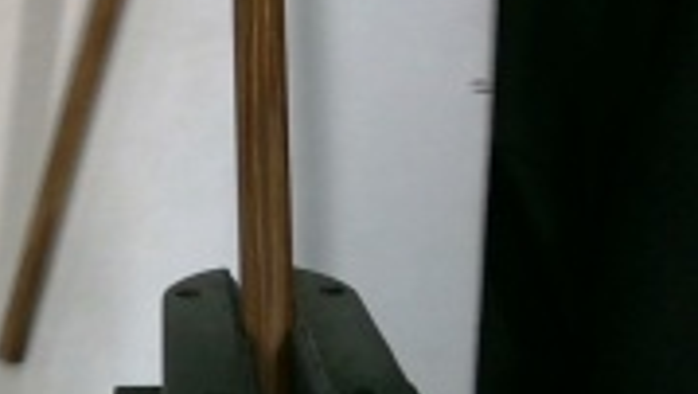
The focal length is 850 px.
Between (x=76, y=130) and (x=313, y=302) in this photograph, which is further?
(x=76, y=130)

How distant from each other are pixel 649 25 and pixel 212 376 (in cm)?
17.9

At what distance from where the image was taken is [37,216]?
14.3 centimetres

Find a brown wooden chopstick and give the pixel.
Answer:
(259, 64)

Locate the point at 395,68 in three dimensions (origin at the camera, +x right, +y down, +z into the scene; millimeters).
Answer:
(8, -24, 167)

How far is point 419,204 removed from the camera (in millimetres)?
162

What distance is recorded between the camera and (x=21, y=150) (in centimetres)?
14.6

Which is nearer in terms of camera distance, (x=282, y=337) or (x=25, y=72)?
(x=282, y=337)

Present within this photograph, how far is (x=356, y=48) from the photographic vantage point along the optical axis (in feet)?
0.544

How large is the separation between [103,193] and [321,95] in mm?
45

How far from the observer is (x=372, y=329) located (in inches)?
3.68

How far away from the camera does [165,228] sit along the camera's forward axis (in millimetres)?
149

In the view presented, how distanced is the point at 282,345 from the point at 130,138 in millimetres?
72

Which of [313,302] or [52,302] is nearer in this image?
[313,302]

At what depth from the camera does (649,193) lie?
0.207 m

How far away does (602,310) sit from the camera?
203mm

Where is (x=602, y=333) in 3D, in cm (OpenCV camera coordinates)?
(5.5, 3.1, 20.1)

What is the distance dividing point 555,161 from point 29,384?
0.441 feet
